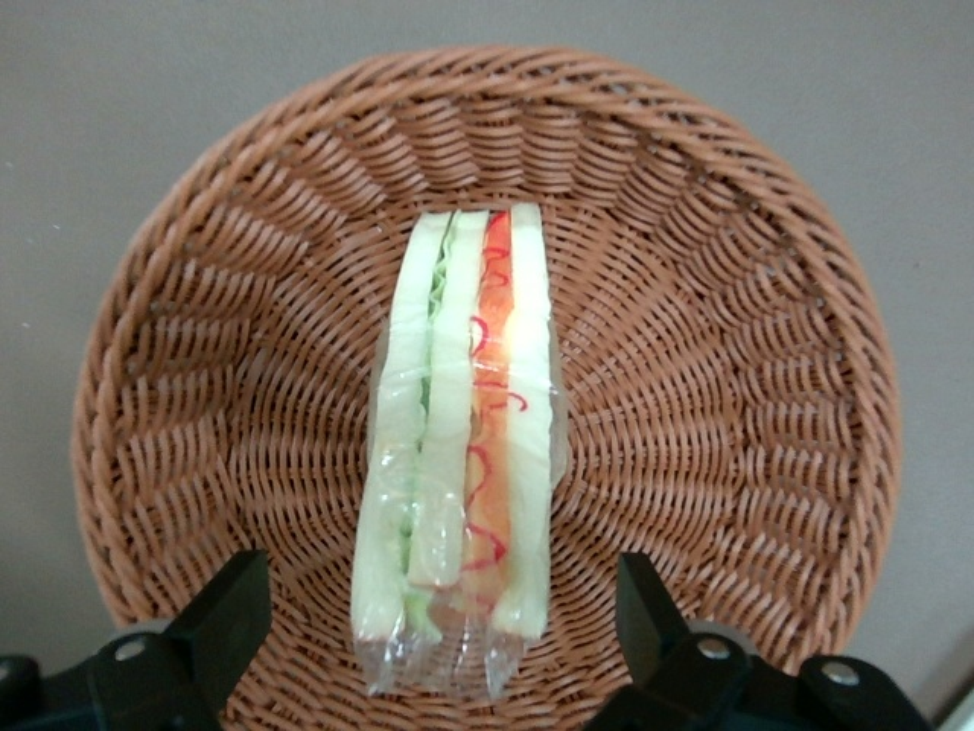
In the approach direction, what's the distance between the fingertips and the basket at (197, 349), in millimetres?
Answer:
69 millimetres ahead.
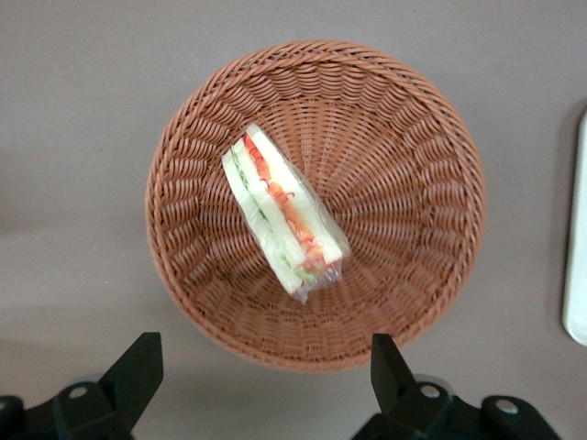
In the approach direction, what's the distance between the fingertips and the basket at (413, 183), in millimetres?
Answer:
188 millimetres ahead.
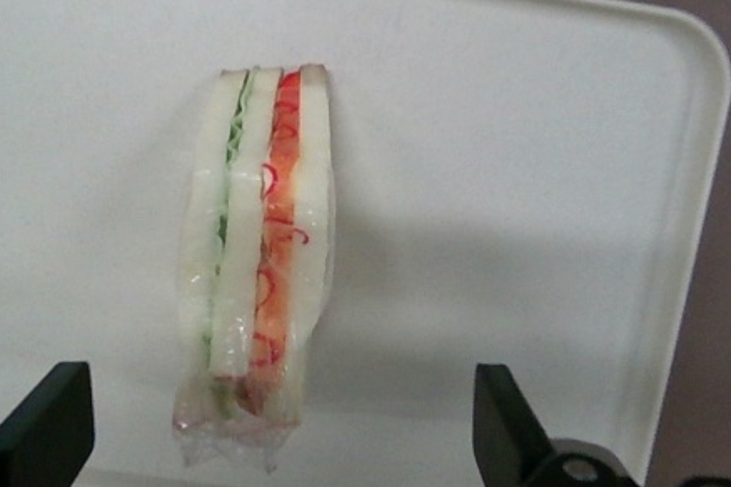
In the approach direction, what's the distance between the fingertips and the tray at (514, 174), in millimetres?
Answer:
131 millimetres ahead.
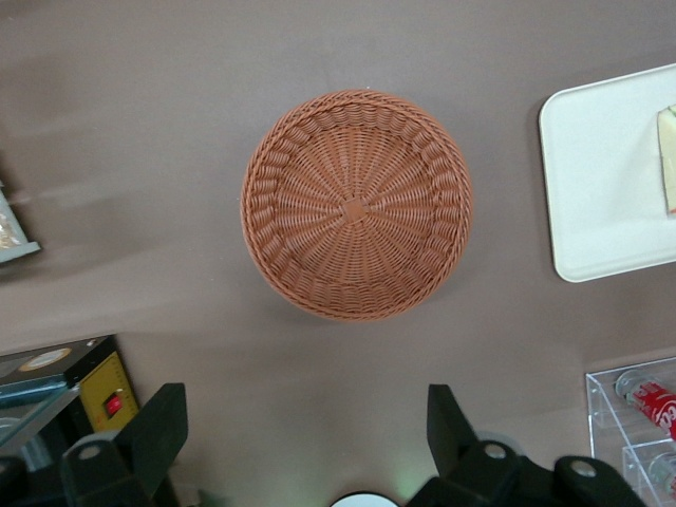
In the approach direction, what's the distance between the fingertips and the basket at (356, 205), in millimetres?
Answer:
409 millimetres ahead.
